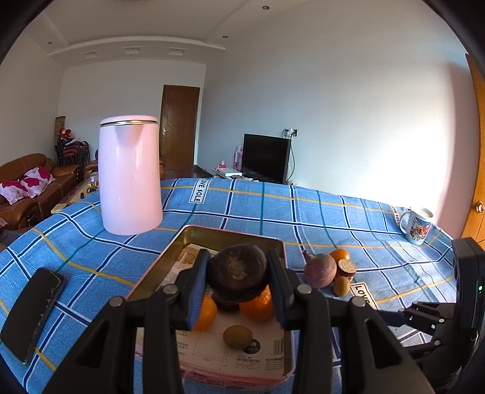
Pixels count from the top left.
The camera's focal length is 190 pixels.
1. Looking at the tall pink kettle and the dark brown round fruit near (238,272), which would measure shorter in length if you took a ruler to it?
the dark brown round fruit
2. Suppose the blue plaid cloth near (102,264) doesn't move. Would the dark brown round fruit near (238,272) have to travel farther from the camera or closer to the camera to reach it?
farther
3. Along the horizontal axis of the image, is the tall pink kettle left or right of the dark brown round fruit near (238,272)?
left
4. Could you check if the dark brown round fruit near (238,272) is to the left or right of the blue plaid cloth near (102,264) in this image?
right
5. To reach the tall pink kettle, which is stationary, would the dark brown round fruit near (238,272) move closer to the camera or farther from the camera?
farther
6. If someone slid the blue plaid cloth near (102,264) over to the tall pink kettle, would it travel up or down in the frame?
up
